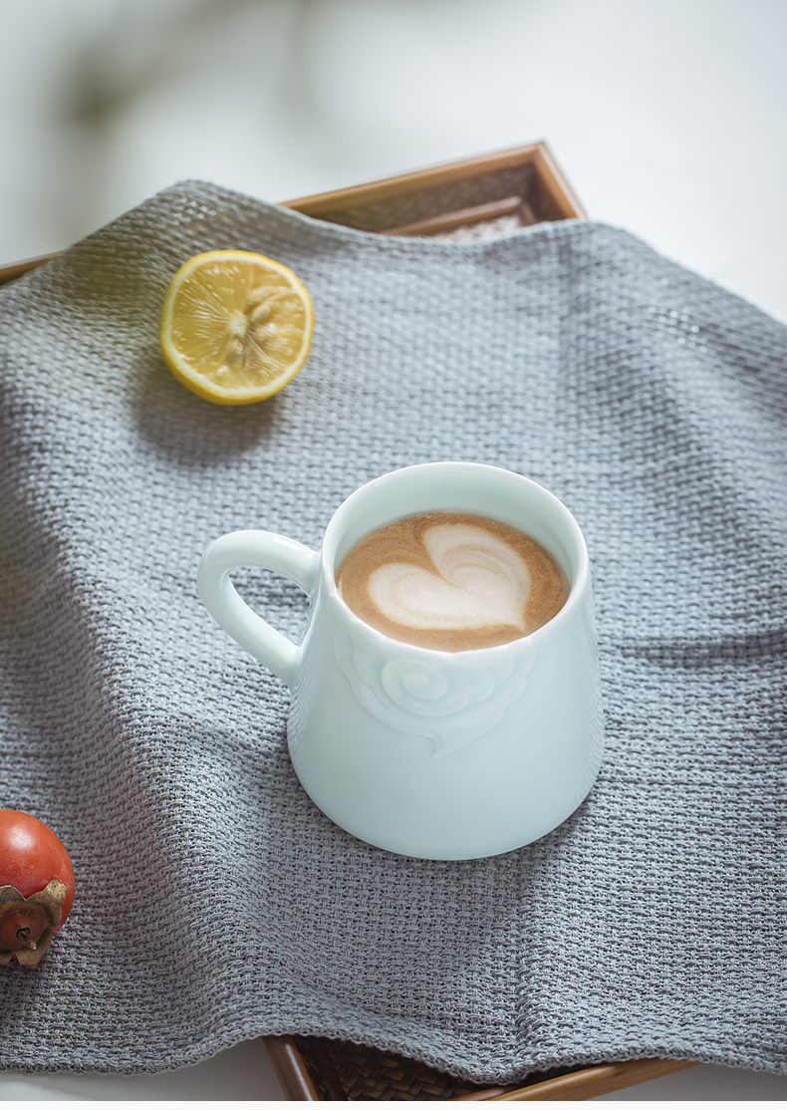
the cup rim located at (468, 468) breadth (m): 0.078
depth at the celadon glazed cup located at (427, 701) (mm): 392
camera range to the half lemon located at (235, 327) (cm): 54.4
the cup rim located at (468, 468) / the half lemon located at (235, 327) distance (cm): 14.3
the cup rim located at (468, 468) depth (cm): 44.3
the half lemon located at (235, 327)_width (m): 0.058
